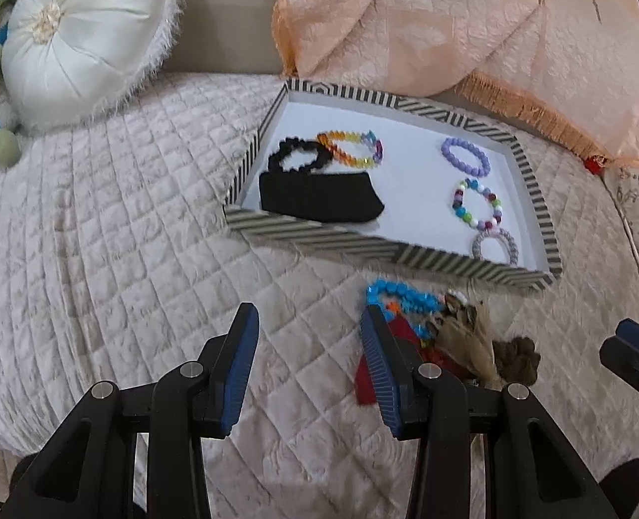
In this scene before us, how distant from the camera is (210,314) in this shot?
226 mm

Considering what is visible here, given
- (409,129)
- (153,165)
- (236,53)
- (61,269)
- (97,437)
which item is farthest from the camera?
(236,53)

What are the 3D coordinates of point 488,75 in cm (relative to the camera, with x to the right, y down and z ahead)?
(26.4, -27.5, 35.6)

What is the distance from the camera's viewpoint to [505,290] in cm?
26.3

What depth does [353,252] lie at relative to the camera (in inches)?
10.20

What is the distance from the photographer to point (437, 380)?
0.245 ft

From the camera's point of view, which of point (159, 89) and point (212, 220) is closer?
point (212, 220)

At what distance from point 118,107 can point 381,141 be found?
0.38 meters

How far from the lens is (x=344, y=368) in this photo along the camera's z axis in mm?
215

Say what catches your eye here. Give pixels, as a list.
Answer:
- blue bead bracelet (404,298)

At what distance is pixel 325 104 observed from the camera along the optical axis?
14.57 inches

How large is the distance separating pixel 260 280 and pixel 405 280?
0.12 m

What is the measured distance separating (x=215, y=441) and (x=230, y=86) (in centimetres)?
46.6

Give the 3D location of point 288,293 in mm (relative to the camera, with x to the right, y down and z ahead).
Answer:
(-25, 27, 244)

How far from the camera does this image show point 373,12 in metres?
0.34

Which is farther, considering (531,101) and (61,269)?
(531,101)

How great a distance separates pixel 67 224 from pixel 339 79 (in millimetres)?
420

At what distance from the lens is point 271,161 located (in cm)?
30.1
